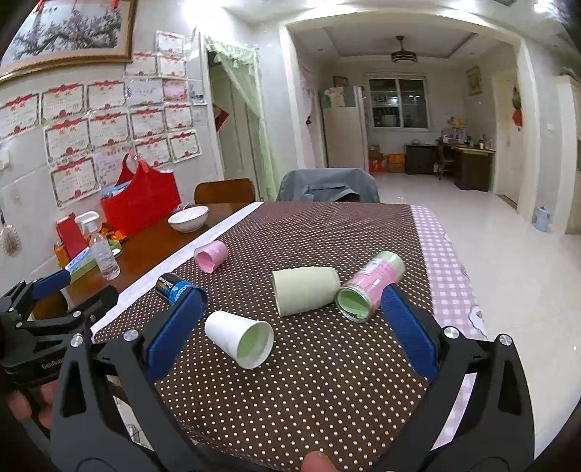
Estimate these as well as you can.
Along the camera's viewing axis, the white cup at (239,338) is 10 in out.
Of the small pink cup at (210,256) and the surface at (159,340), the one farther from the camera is the small pink cup at (210,256).
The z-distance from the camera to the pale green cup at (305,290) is 13 in.
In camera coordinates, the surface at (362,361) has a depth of 10 in.
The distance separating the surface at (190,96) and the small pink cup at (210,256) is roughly 56 in.
